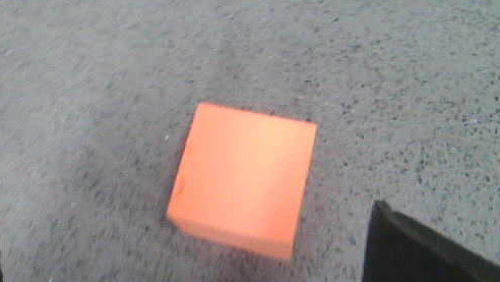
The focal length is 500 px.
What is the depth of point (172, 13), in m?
0.36
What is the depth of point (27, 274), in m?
0.31
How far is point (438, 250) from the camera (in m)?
0.08
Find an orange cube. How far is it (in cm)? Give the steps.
Position in the image: (245, 178)
Edges: (179, 166), (302, 192)
Span in the image = √((302 - 179)² + (192 - 166)²) = 126 px
Physical span ≈ 6.1 cm
Depth = focal length · physical span / span in the image = 500 · 6.1 / 126 = 24.2 cm
